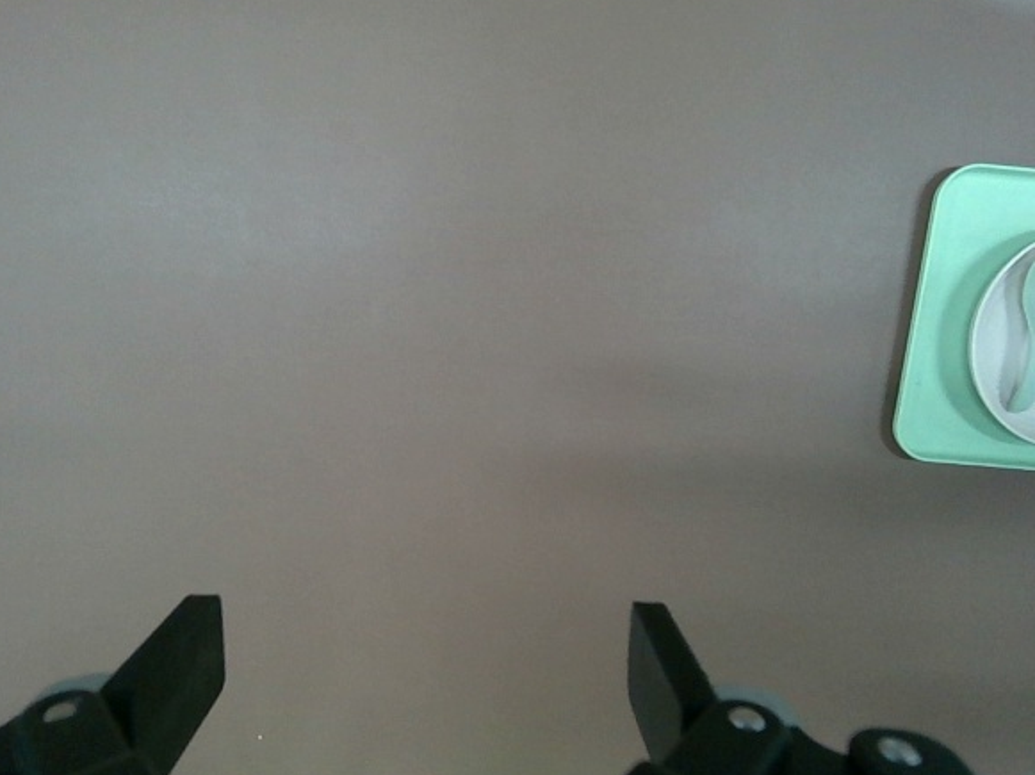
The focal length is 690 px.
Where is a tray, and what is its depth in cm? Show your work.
Position in the image: (939, 328)
Opposite edges: (963, 168), (963, 464)
Span in pixels = 464 - 168 = 296 px
Real span: about 26.6 cm
Depth = focal length * real span / span in pixels = 690 * 26.6 / 296 = 62.0 cm
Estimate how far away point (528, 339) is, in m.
0.62
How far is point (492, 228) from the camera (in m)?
0.61
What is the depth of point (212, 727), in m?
0.66
